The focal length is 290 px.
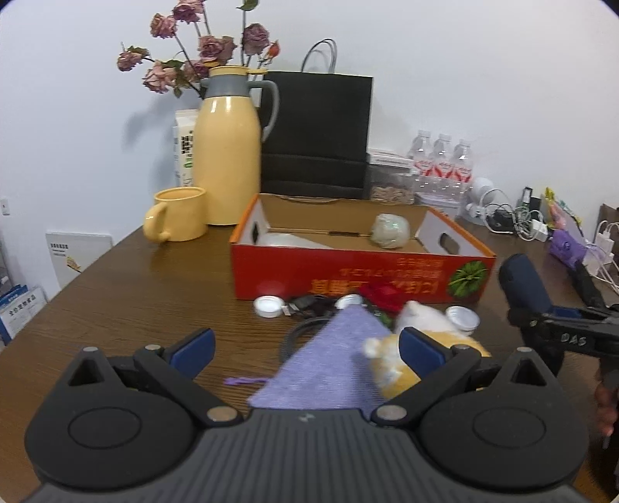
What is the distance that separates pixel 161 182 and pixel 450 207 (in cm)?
80.9

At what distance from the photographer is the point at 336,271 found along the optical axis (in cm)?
31.0

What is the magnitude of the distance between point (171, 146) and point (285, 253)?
64.7 centimetres

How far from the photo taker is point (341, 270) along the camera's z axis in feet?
1.016

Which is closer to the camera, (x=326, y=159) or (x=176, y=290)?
(x=176, y=290)

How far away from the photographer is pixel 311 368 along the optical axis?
216 millimetres

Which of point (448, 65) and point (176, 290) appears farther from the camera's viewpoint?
point (448, 65)

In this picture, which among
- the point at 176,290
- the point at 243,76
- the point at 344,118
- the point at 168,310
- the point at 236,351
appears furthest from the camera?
the point at 344,118

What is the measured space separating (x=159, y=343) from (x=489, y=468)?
0.284m

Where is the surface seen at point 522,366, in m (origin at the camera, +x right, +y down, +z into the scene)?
(0.073, 0.037, 0.074)

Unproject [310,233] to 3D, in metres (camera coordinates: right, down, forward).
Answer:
(0.006, -0.046, 0.527)

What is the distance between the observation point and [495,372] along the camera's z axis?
0.077 m

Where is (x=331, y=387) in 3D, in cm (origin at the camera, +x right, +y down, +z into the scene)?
(1.7, 9.4, 19.4)

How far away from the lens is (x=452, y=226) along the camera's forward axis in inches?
16.91

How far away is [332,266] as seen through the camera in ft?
1.007

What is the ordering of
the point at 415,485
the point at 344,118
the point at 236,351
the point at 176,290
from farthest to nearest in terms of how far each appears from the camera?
the point at 344,118
the point at 176,290
the point at 236,351
the point at 415,485

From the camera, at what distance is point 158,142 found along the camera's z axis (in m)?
0.718

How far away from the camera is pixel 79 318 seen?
0.258 metres

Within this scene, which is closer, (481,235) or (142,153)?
(481,235)

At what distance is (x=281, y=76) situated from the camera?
0.559 m

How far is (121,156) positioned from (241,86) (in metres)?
0.536

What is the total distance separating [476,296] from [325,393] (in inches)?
10.53

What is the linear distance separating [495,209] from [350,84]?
1.800 ft
